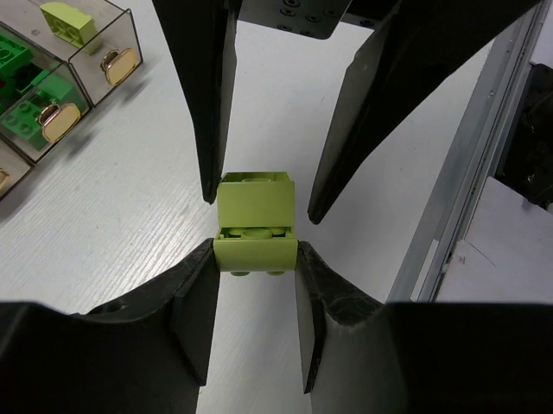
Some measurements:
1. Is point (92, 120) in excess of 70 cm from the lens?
No
